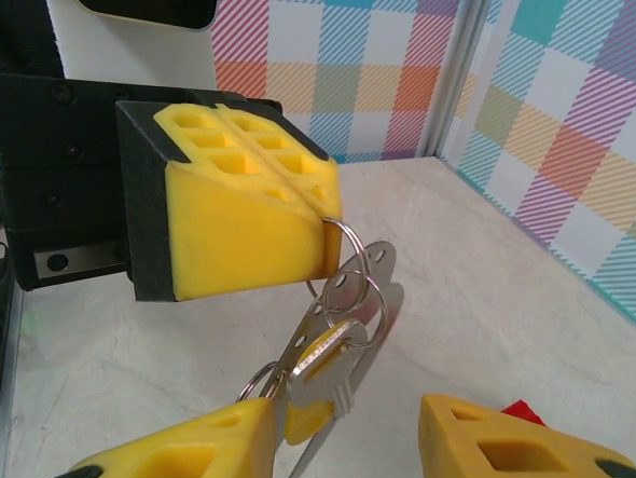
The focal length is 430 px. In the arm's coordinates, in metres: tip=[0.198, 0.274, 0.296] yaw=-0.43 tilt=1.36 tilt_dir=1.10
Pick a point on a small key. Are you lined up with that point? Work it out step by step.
Small key: at (323, 362)
Spot straight below the gripper: below the picture
Gap right in the picture ≈ -0.006 m
Gap up in the picture ≈ 0.013 m
Picture right, in the arm's axes = (cos(yaw), sin(yaw)) = (cos(-0.43), sin(-0.43)) = (0.909, -0.417)
Picture up, in the arm's axes = (-sin(yaw), cos(yaw)) = (0.417, 0.909)
Move = gap right × picture right + gap up × picture up = -0.006 × (0.909, -0.417) + 0.013 × (0.417, 0.909) = (0.000, 0.014) m
New position = tip + move = (0.198, 0.274) + (0.000, 0.014) = (0.198, 0.288) m
Distance to move = √(0.000² + 0.014²) = 0.014 m
Lined up (within 0.02 m)? 0.014 < 0.02, so yes
